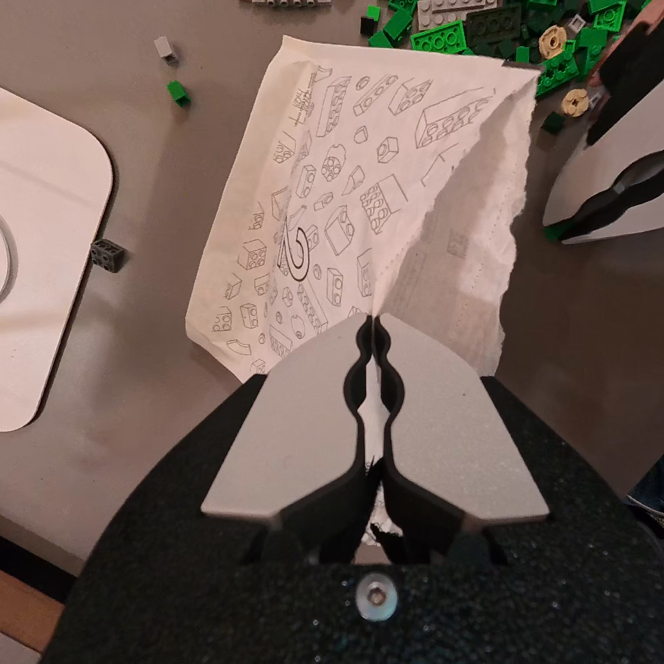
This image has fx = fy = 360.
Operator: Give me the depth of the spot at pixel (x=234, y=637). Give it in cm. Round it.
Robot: 5 cm.
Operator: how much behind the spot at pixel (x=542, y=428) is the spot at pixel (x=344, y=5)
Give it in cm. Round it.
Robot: 16 cm.
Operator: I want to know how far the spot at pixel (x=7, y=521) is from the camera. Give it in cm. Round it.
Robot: 31 cm.
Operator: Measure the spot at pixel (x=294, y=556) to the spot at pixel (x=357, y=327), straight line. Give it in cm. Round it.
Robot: 7 cm.
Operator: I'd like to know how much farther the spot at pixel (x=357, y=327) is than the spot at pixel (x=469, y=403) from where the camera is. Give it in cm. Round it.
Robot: 3 cm.
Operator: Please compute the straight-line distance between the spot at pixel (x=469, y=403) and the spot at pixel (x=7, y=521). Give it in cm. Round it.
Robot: 39 cm.
